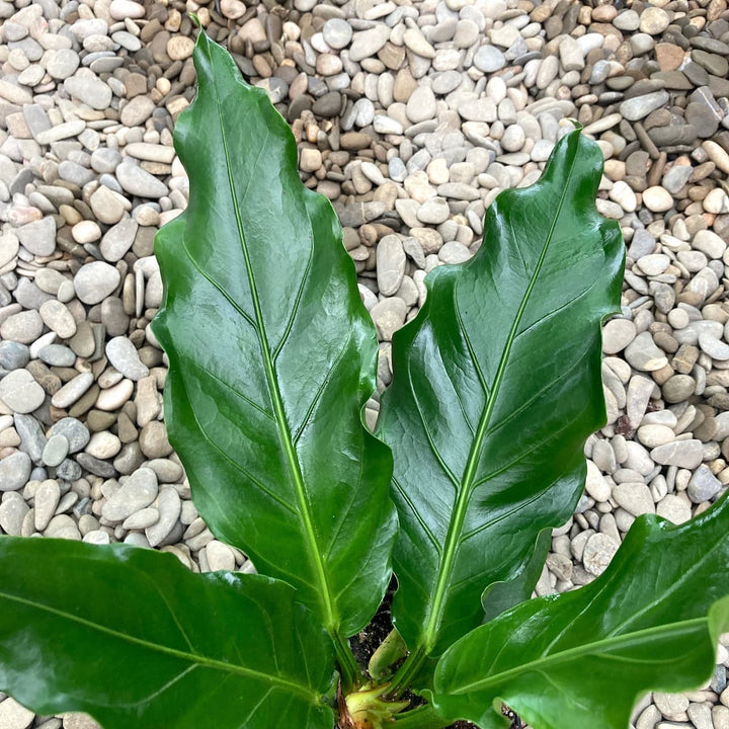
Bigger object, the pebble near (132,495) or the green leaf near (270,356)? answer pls the green leaf
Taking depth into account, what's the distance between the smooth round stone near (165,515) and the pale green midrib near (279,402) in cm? 20.2 centimetres
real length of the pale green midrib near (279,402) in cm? 29.2 centimetres
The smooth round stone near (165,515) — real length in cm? 3.9 centimetres
